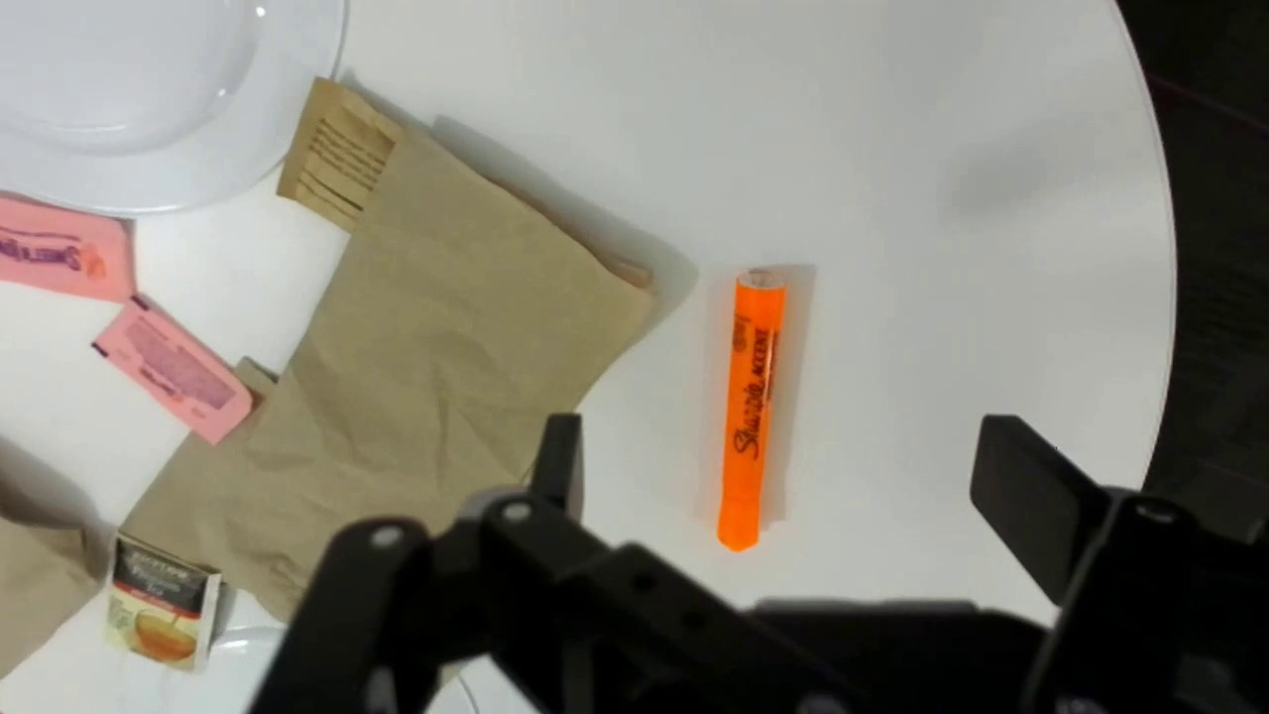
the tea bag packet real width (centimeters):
5.1
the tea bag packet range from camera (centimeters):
33.3
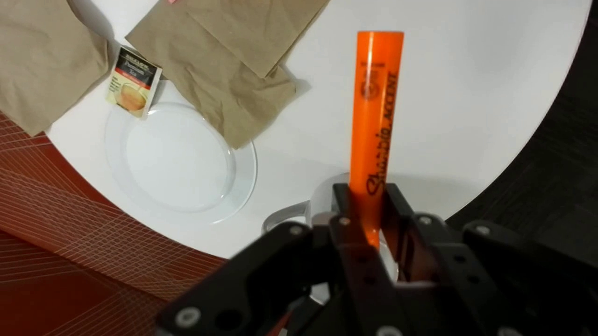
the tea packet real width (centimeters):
5.2
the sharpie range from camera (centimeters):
13.3
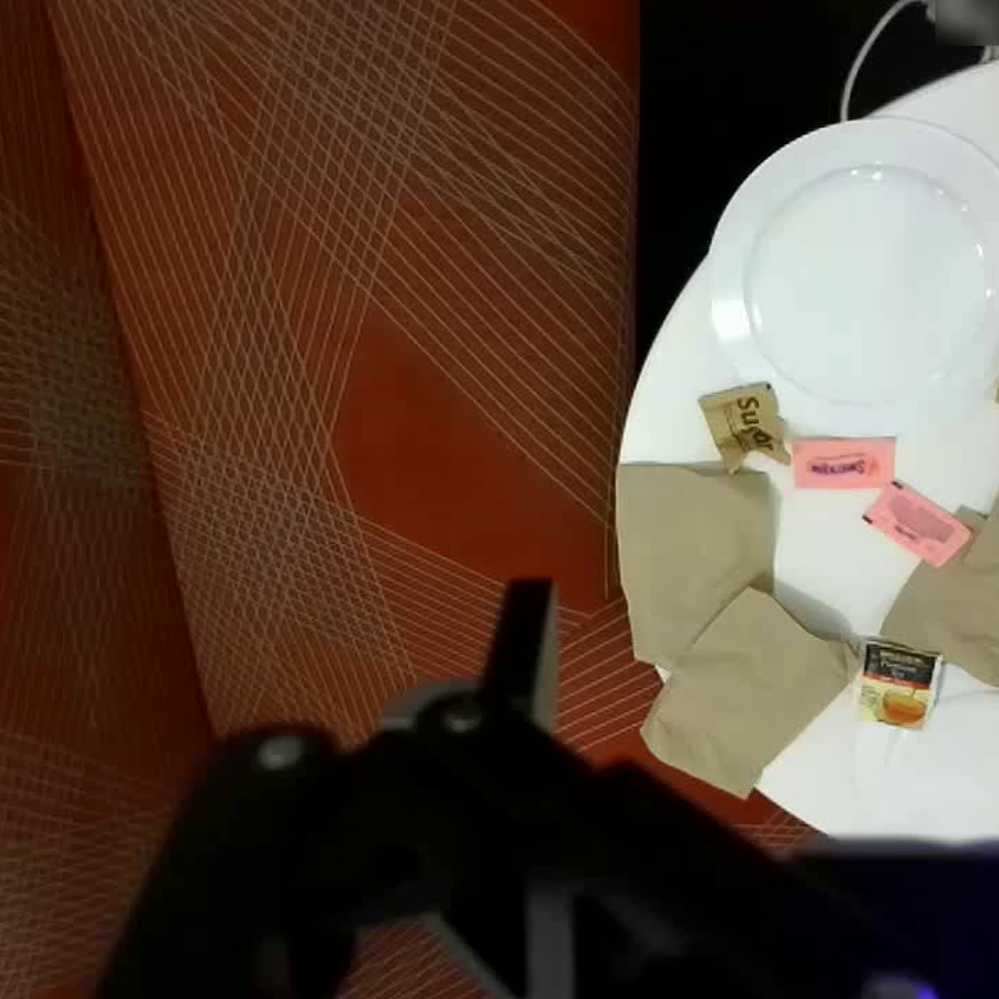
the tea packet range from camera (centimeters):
70.0
